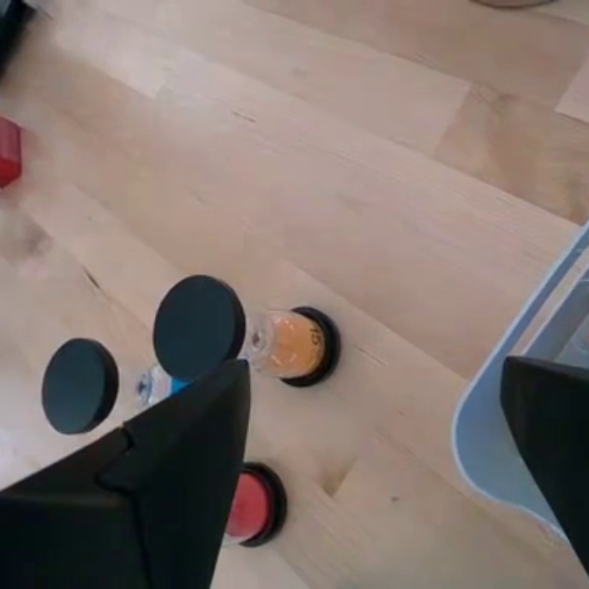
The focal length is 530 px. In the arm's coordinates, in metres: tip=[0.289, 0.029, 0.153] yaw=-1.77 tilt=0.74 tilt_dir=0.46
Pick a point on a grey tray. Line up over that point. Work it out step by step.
Grey tray: pixel (480, 429)
Where the gripper would land: (487, 392)
Error right in the picture ≈ -0.008 m
Error up in the picture ≈ -0.013 m
Picture right, in the arm's axes = (cos(yaw), sin(yaw)) = (cos(-1.77), sin(-1.77)) = (-0.198, -0.980)
Picture up, in the arm's axes = (-sin(yaw), cos(yaw)) = (0.980, -0.198)
Move = error right × picture right + error up × picture up = -0.008 × (-0.198, -0.980) + (-0.013) × (0.980, -0.198) = (-0.011, 0.010) m
New position = tip + move = (0.289, 0.029) + (-0.011, 0.010) = (0.278, 0.039) m
Length of the move = √((-0.011)² + 0.010²) = 0.015 m
Lined up already (within 0.02 m)? 0.015 < 0.02, so yes
